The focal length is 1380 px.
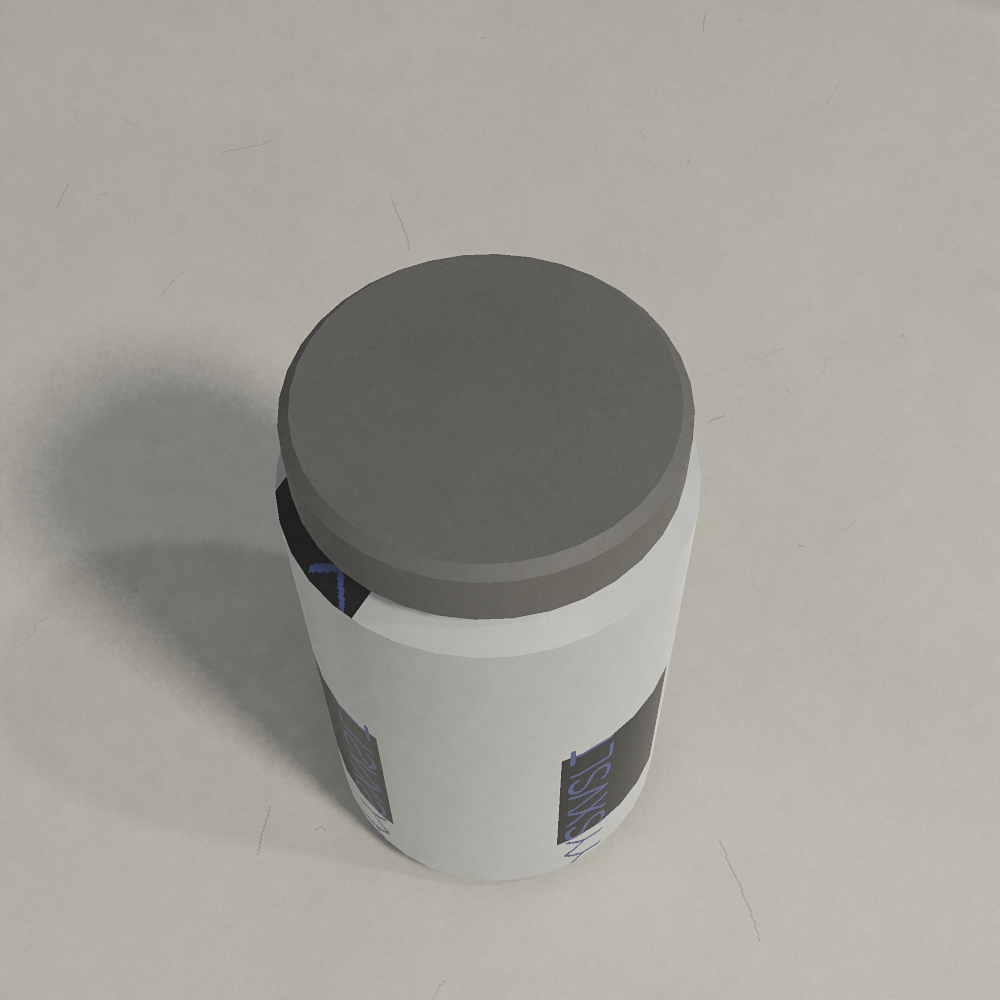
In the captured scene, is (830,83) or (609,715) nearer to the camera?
(609,715)

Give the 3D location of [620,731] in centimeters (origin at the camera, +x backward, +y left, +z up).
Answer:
(-26.1, -2.3, -4.4)

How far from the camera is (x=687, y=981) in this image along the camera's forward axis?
0.968 ft

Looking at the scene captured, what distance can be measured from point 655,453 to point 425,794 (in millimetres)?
93

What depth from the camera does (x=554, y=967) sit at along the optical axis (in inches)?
11.70

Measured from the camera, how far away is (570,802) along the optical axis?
0.27 meters

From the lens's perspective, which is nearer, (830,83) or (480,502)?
(480,502)

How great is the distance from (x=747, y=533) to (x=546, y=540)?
0.17 m

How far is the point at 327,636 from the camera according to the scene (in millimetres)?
238

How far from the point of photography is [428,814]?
27.7 cm

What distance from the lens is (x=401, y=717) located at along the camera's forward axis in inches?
9.56

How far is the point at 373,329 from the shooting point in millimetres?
230

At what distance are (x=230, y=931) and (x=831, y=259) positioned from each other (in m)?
0.26

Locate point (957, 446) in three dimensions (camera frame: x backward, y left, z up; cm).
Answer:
(-37.5, -12.4, 1.5)

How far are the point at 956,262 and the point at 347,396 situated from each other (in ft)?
0.84

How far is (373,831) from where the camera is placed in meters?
0.32

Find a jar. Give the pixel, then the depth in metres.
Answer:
(490, 551), 0.205 metres

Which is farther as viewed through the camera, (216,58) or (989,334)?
(216,58)
